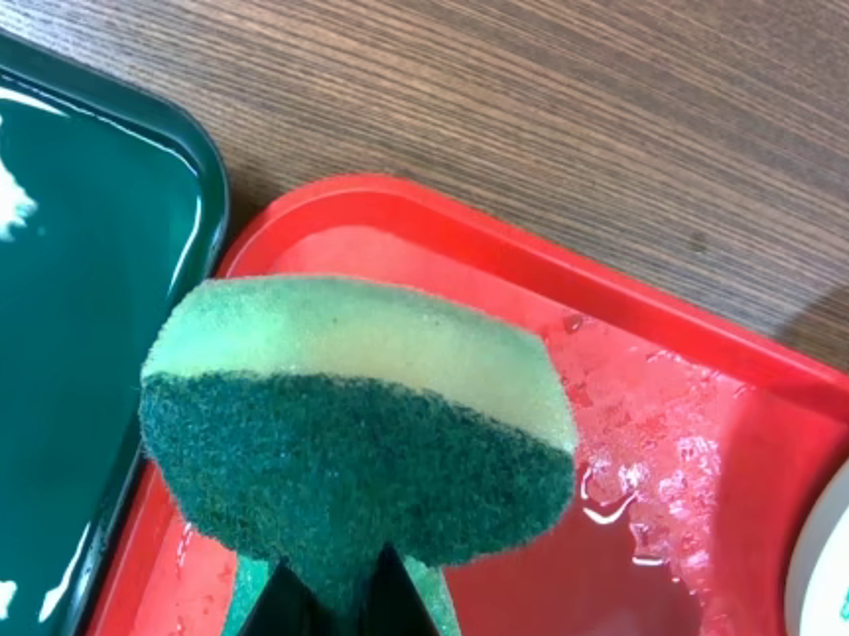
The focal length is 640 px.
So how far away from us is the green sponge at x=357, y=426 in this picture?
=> 7.8 cm
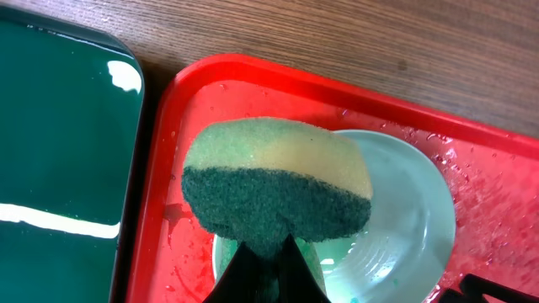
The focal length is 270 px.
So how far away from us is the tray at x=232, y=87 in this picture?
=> 18.2 cm
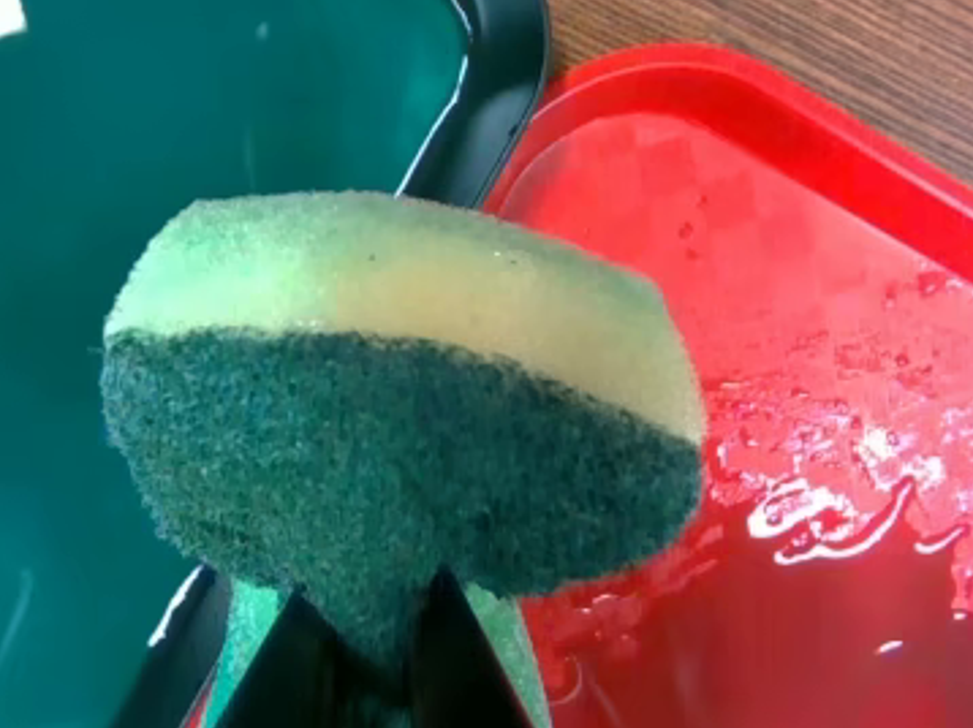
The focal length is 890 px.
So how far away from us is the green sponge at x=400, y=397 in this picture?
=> 7.7 cm
